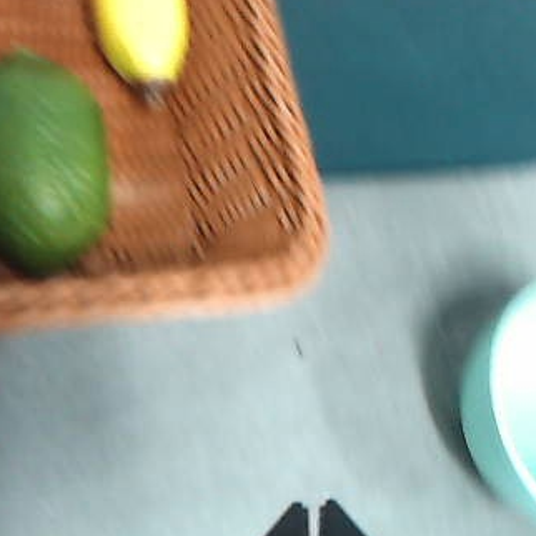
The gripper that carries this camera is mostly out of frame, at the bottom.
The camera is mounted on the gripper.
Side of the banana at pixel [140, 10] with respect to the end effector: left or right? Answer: Left.
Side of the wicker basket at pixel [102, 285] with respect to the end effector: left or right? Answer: Left.
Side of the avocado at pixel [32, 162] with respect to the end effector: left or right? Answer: Left.
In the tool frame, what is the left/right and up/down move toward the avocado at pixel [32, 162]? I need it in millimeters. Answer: 98 millimeters left, 38 millimeters up.
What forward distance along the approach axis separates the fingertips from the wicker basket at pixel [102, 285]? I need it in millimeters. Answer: 148 millimeters.
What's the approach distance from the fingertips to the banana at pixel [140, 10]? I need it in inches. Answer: 9.4 inches.
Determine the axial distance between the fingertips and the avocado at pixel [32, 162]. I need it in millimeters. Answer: 161 millimeters.
